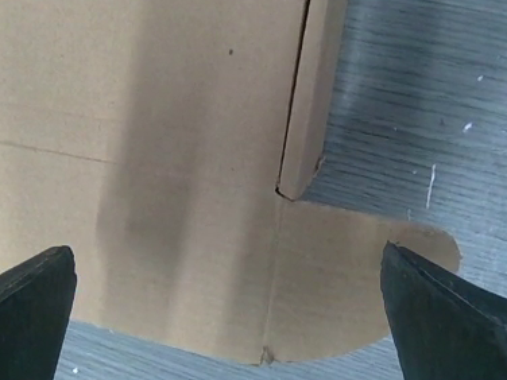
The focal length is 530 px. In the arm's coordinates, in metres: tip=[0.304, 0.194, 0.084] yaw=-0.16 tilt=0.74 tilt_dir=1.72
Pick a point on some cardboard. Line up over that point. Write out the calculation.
Cardboard: pixel (58, 53)
Where the gripper would land: (231, 245)
Gap right in the image ≈ -0.052 m
Gap up in the image ≈ 0.056 m
Image right, in the arm's axes = (cos(yaw), sin(yaw)) = (cos(-0.16), sin(-0.16)) = (0.987, -0.159)
Image up, in the arm's axes = (-sin(yaw), cos(yaw)) = (0.159, 0.987)
Move = gap right × image right + gap up × image up = -0.052 × (0.987, -0.159) + 0.056 × (0.159, 0.987) = (-0.042, 0.064) m
Goal = tip + move = (0.304, 0.194) + (-0.042, 0.064) = (0.262, 0.258) m
Distance to move = √((-0.042)² + 0.064²) = 0.077 m
Lined up before moving (within 0.02 m)? 0.077 ≥ 0.02, so no
